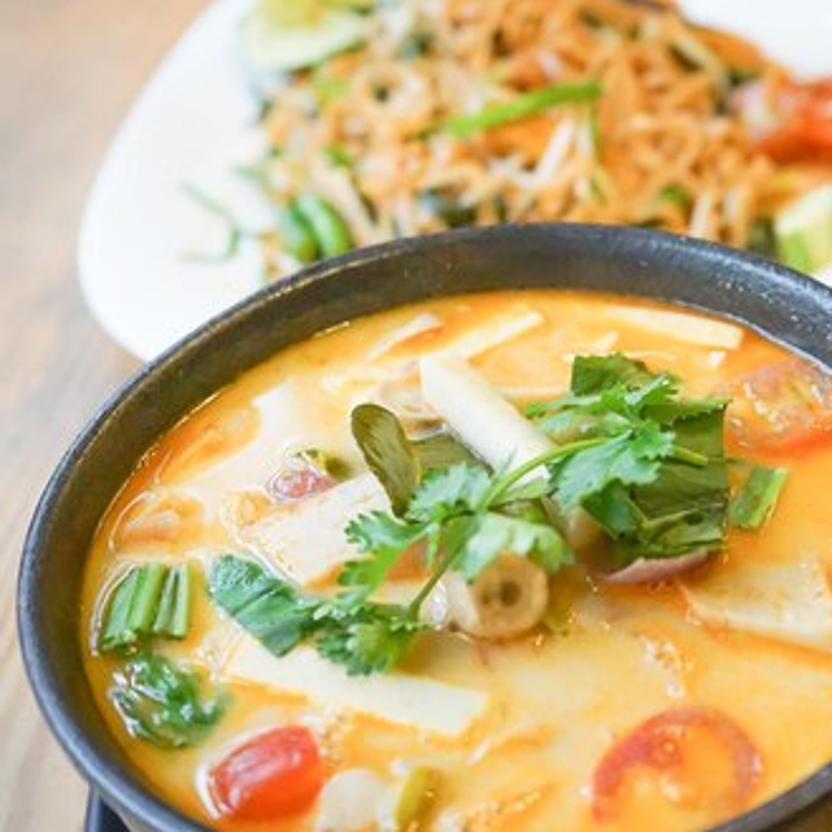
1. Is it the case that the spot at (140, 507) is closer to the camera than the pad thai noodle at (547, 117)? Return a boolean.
True
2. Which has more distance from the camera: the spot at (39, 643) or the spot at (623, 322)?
The spot at (623, 322)
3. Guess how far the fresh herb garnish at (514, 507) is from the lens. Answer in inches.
Around 18.5 inches
